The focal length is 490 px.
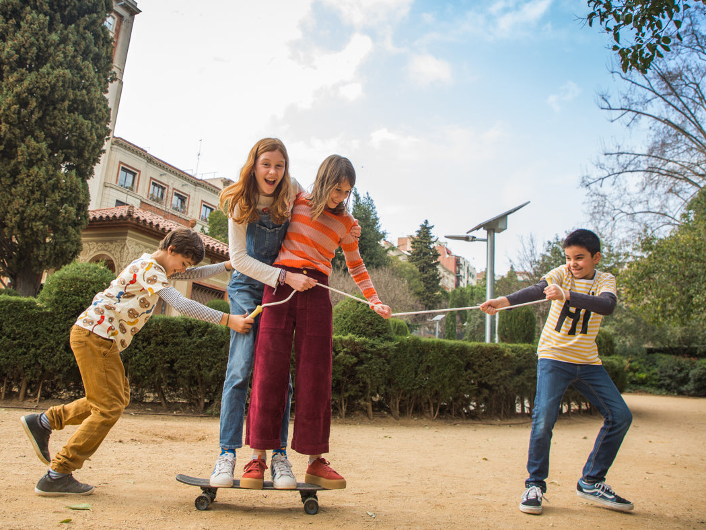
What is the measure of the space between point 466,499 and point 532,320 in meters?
8.76

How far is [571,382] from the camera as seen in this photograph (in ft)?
11.3

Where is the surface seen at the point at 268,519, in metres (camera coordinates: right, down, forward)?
(-0.43, 1.30, 2.51)

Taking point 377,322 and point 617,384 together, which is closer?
point 377,322

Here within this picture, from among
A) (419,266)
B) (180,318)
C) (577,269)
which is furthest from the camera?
(419,266)

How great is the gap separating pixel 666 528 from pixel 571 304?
54.5 inches

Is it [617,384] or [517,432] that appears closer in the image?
[517,432]

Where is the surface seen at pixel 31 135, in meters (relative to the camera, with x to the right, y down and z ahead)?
(-8.41, -3.39, 12.71)

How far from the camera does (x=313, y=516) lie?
2.63m

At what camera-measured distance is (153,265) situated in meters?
2.99

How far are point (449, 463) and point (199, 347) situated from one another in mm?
4185

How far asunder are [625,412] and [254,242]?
2752mm

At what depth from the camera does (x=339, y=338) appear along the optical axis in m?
7.98

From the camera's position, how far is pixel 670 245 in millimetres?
13967

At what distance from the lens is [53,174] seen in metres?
12.8

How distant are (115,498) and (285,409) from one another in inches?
43.0

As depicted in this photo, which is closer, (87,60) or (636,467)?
(636,467)

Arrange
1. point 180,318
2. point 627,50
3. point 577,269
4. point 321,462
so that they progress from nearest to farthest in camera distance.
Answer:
point 321,462
point 577,269
point 627,50
point 180,318

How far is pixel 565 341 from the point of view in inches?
134

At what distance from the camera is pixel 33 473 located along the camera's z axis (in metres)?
3.43

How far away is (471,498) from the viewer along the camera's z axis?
11.4 feet

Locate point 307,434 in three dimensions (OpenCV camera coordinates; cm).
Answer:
(-26, 96, 278)

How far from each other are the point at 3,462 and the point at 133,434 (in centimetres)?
196
